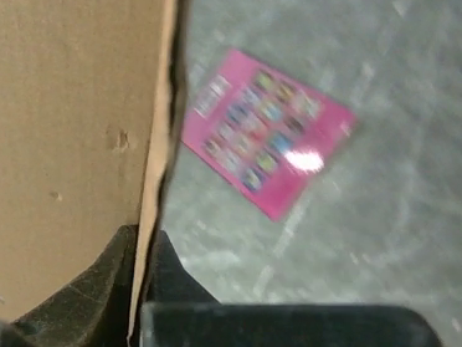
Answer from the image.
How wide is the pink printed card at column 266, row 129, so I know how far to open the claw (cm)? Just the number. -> 13.0
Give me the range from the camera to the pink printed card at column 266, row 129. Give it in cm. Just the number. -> 53.1
